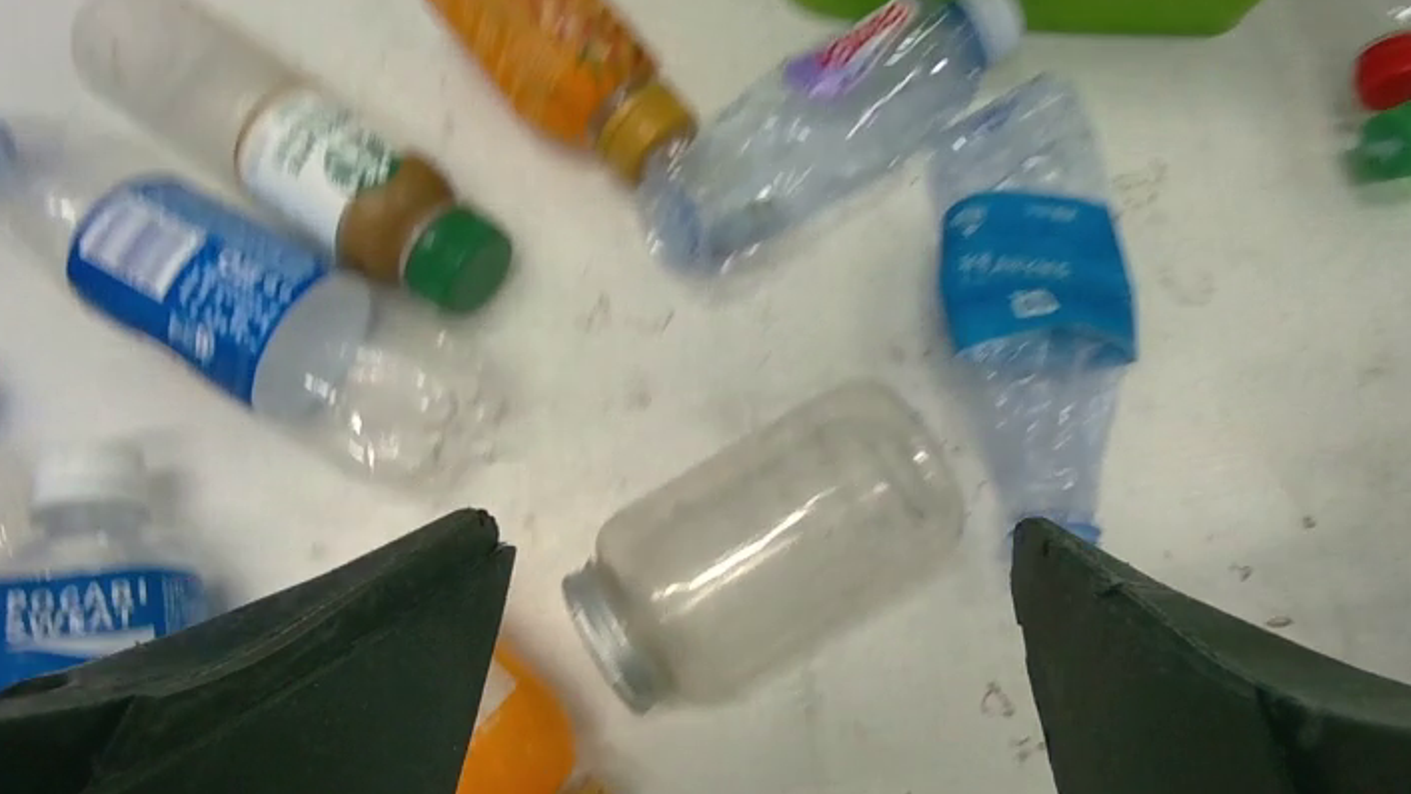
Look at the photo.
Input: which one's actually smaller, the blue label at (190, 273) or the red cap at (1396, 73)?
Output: the red cap
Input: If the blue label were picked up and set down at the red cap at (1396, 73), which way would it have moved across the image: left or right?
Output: right
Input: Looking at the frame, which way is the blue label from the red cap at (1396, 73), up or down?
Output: down
